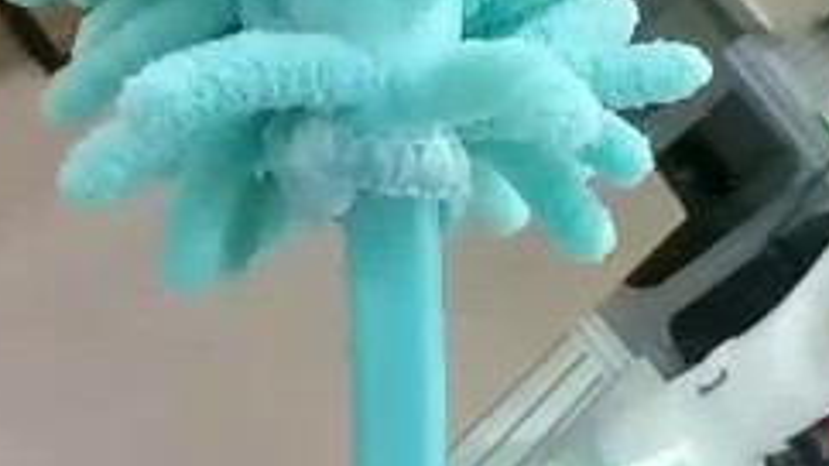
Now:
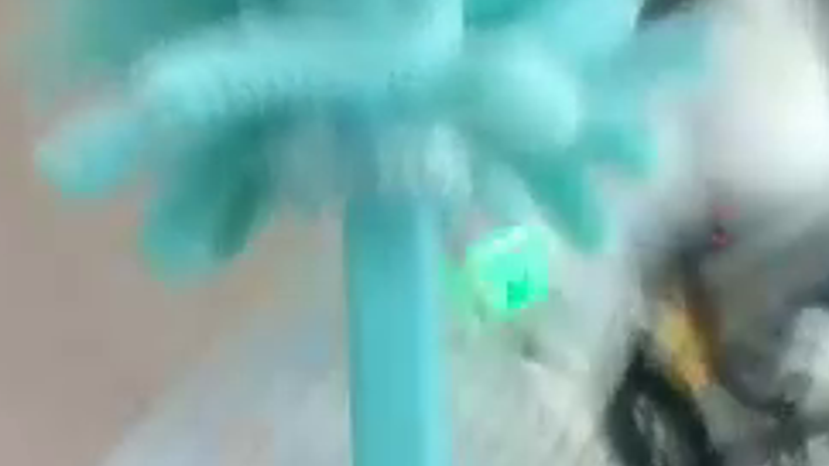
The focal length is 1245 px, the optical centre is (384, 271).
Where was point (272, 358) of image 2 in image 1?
out of view
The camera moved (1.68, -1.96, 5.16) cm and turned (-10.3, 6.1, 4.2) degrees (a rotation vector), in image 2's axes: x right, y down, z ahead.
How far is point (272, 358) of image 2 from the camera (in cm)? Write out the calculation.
In image 1: out of view, so can't triangulate
Depth ~ 102.7 cm
